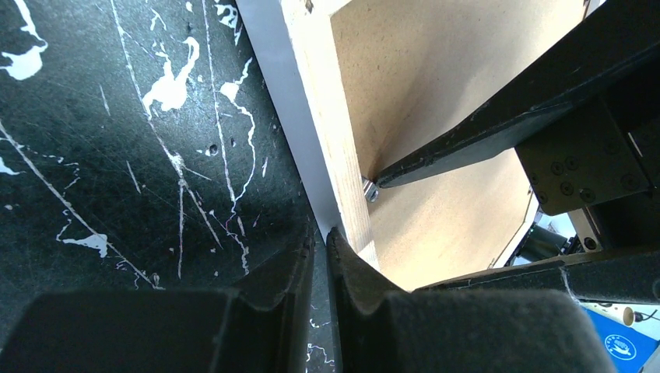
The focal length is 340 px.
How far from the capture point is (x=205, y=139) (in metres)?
0.103

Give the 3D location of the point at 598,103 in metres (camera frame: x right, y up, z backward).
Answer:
(0.105, 0.033, -0.126)

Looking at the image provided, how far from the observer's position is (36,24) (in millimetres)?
67

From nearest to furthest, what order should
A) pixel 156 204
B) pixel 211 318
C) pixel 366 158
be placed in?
pixel 211 318
pixel 156 204
pixel 366 158

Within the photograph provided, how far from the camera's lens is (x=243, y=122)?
0.361 ft

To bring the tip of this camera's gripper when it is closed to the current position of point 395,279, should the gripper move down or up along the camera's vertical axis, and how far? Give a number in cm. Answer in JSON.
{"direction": "down", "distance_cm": 4.4}

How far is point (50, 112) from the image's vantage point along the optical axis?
74mm

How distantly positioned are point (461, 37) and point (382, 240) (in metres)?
0.117

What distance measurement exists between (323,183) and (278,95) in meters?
0.037

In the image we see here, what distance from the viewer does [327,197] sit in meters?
0.134

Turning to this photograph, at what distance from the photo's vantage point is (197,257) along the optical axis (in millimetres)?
118

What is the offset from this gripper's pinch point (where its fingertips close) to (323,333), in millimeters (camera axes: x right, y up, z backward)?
(2, -72, -60)

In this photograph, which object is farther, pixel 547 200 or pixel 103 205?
pixel 547 200

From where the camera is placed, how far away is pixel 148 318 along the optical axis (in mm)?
32

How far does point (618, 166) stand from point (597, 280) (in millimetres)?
45

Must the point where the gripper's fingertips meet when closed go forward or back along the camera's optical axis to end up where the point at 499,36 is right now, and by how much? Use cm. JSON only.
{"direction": "forward", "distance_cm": 5.2}

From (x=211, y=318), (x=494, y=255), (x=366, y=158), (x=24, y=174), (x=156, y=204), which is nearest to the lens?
(x=211, y=318)

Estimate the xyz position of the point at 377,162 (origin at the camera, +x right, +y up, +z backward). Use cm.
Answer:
(2.6, 1.3, -16.0)

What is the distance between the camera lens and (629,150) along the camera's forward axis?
4.79 inches

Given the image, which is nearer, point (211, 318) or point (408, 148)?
point (211, 318)

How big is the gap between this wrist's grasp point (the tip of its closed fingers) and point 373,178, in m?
0.038

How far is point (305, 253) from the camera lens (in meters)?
0.112

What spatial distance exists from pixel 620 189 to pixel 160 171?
16.5 cm

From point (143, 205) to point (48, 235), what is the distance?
23mm

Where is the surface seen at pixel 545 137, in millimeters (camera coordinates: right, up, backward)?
(101, 24, -151)

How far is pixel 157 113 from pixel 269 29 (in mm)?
38

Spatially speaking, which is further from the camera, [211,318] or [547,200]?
[547,200]
